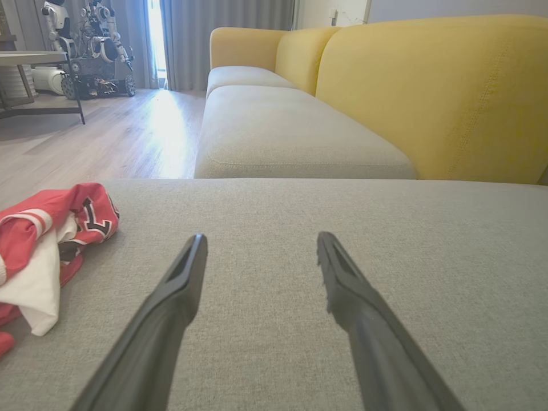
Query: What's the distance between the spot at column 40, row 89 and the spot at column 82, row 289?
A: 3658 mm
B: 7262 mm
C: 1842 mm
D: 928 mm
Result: A
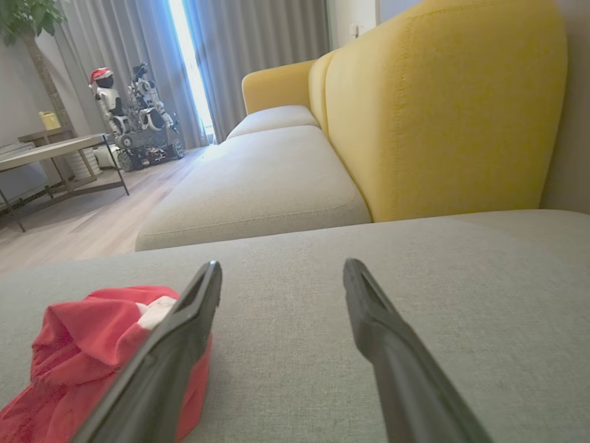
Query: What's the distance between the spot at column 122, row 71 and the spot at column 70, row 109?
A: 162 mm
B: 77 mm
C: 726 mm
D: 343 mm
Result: C
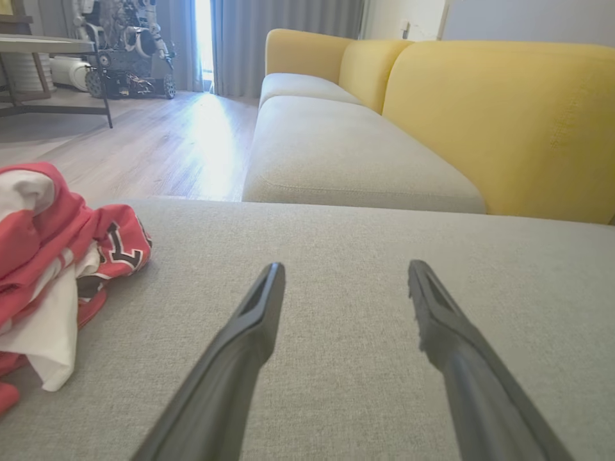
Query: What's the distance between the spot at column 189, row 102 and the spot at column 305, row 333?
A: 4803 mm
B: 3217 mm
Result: B
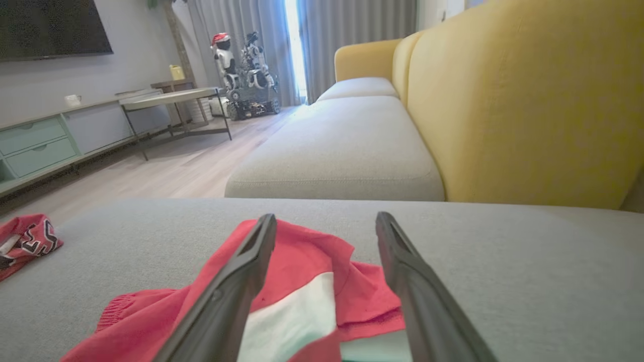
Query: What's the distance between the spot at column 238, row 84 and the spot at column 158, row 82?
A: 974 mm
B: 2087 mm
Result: A
